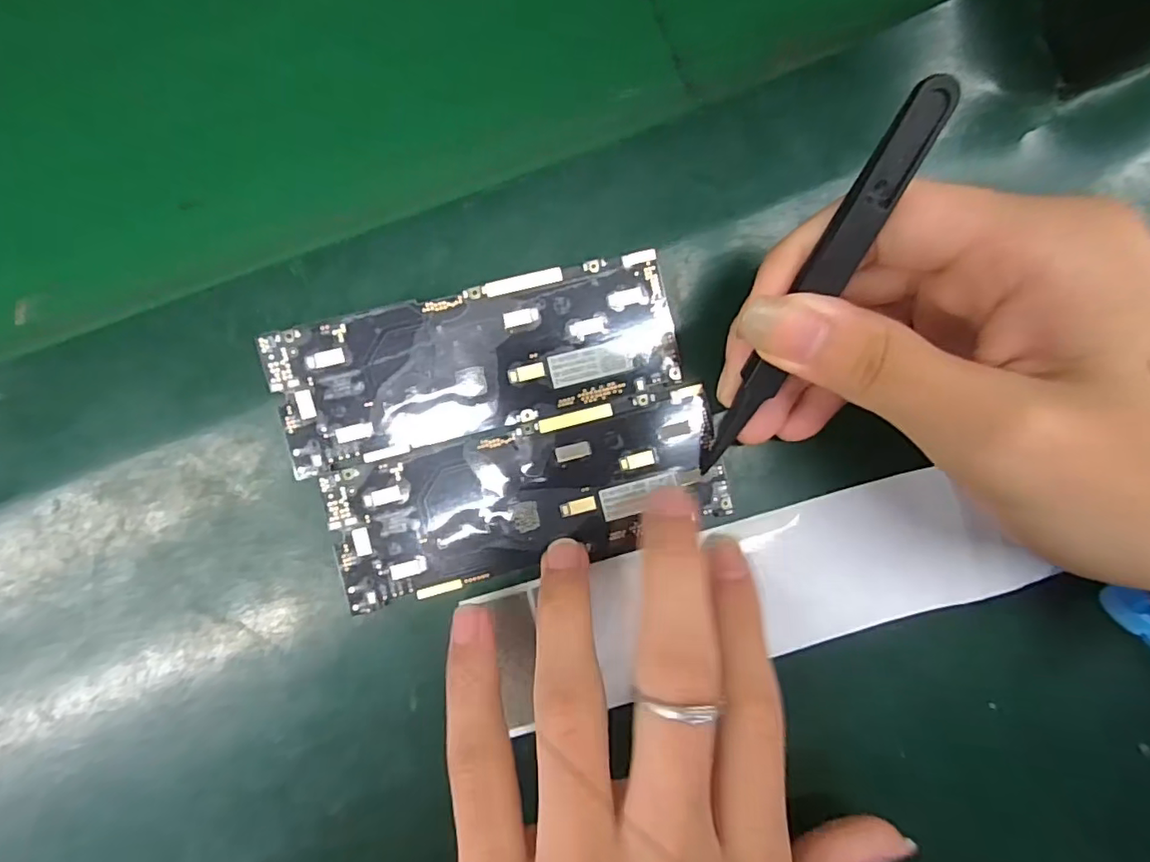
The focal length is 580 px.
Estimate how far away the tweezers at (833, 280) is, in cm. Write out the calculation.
Edge pixels: (947, 75), (704, 472)
True size across the view ≈ 12.5 cm
Size in the image = √((947 − 704)² + (472 − 75)²) = 465 px
Distance = focal length × true size / size in the image = 580 × 12.5 / 465 = 15.6 cm
